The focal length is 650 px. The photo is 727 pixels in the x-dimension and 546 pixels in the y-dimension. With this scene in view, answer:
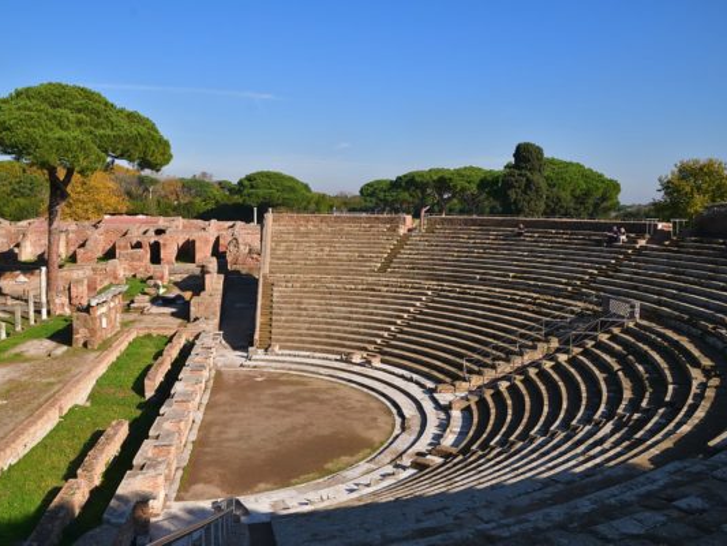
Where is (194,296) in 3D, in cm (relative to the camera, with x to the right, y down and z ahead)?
(-710, 100, 2716)

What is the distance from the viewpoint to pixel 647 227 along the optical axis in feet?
73.5

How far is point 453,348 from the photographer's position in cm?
2038

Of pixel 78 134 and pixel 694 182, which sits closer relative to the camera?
pixel 78 134

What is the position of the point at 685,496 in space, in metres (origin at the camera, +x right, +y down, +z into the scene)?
(3.35, 2.32, 6.82)

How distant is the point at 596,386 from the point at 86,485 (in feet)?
34.6

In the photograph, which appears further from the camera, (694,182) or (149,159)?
(694,182)

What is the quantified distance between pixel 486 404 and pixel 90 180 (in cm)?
4934

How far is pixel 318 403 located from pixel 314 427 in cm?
188

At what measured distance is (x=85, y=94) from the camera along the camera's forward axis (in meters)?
27.4

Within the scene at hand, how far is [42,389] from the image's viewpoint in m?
16.3

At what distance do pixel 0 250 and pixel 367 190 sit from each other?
152 feet

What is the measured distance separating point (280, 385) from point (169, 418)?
572cm

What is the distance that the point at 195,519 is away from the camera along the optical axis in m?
11.0

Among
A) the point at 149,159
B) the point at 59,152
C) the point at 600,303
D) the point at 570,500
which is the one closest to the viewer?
the point at 570,500

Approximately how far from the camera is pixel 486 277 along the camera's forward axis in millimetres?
24122

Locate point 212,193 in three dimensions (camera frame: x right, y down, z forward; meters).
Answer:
(-16.16, -8.51, 69.06)

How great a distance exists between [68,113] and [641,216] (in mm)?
30306

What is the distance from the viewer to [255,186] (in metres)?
65.5

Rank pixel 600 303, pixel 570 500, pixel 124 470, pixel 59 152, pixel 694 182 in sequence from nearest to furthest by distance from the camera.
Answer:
pixel 570 500, pixel 124 470, pixel 600 303, pixel 59 152, pixel 694 182

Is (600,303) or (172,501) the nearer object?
(172,501)

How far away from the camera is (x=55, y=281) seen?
1069 inches

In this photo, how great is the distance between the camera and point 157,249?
126 ft
